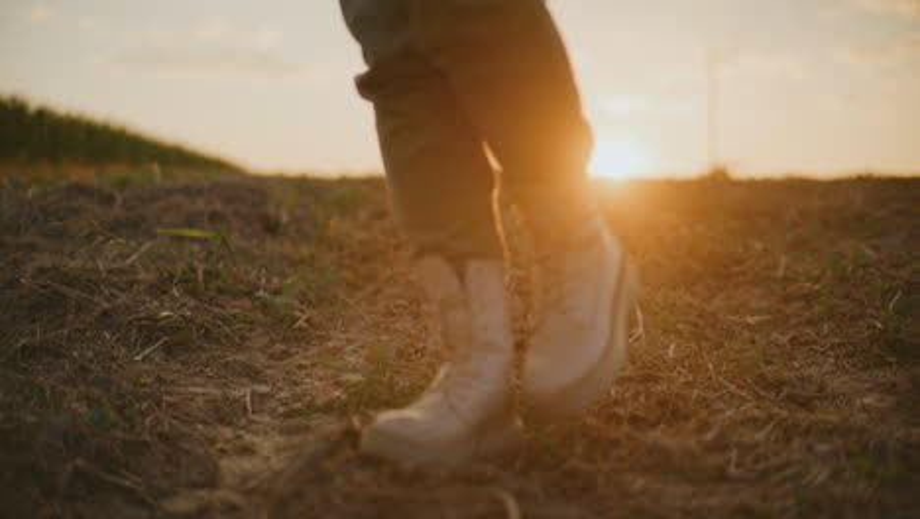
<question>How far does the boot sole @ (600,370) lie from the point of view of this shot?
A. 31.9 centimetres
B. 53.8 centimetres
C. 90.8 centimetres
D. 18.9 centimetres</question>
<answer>C.</answer>
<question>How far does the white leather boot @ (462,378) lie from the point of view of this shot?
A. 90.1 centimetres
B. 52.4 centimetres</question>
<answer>A.</answer>
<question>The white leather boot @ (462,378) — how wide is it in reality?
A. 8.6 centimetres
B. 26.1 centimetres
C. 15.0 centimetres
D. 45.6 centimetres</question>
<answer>A.</answer>
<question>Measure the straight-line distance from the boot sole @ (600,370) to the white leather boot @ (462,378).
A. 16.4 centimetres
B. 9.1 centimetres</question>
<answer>A.</answer>
